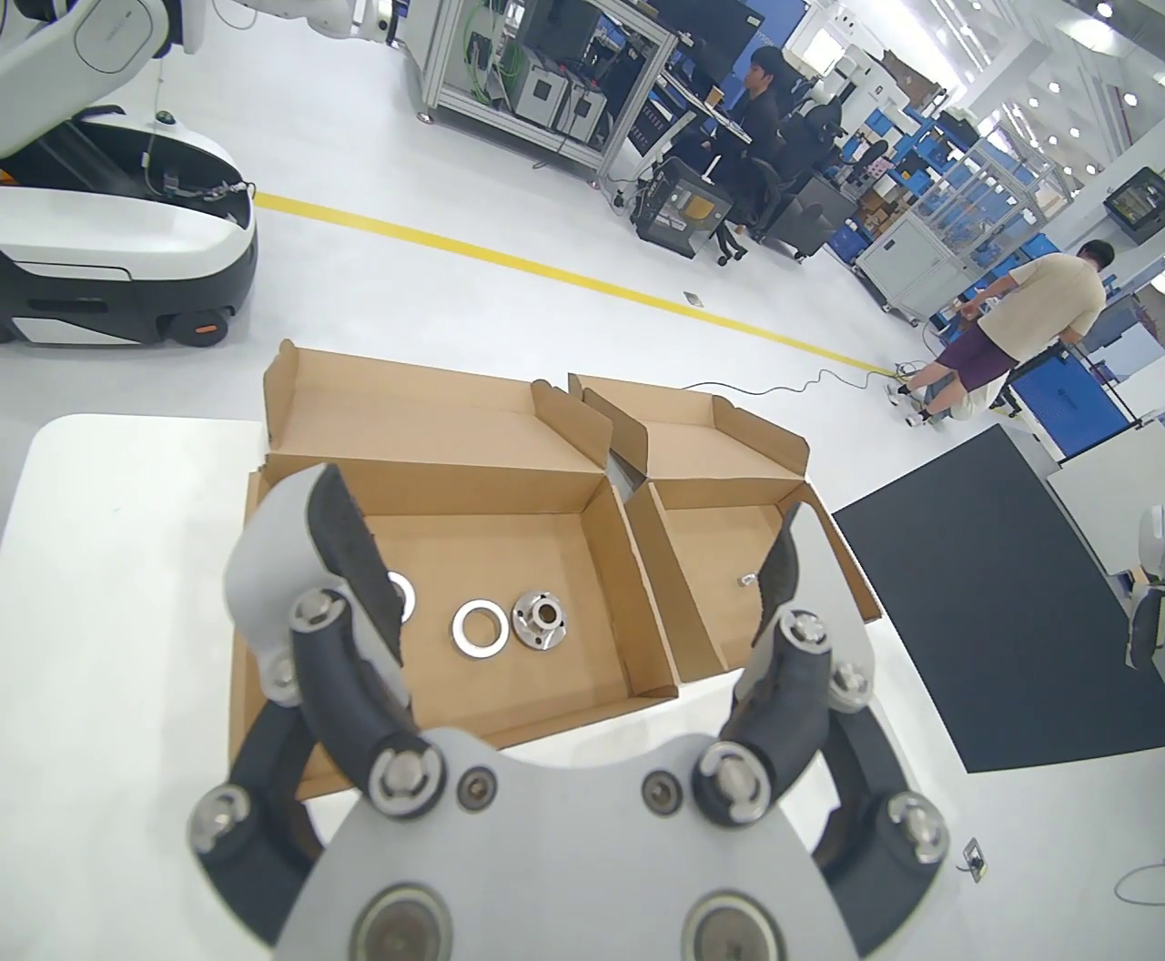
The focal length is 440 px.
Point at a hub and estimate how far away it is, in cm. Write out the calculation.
Pixel: (540, 622)
Edges: (510, 621), (566, 621)
Apparent size = 566 - 510 = 56 px
Physical size ~ 5.2 cm
Distance from the camera = focal length * physical size / apparent size = 440 * 5.2 / 56 = 40.9 cm
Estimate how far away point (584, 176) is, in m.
2.89
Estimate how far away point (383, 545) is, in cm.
38.9
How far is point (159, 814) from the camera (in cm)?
24.1
